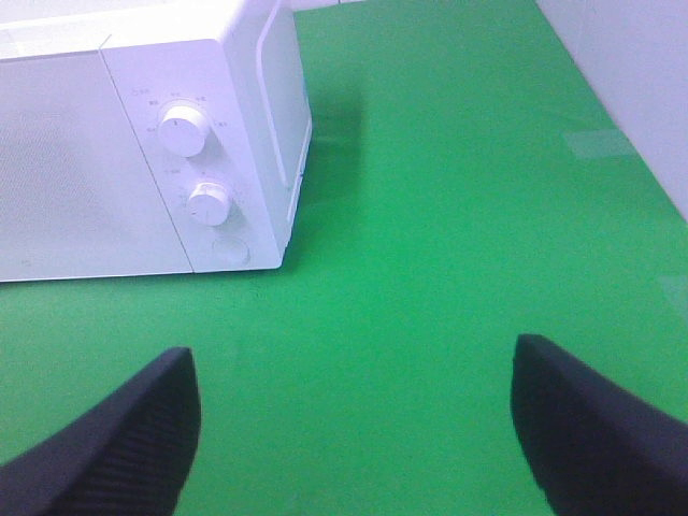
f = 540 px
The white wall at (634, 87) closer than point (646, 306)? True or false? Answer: False.
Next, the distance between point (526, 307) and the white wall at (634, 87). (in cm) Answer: 35.9 cm.
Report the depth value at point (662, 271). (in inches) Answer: 20.8 in.
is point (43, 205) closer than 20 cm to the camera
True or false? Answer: False.
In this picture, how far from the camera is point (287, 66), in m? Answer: 0.601 m.
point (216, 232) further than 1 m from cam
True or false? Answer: False.
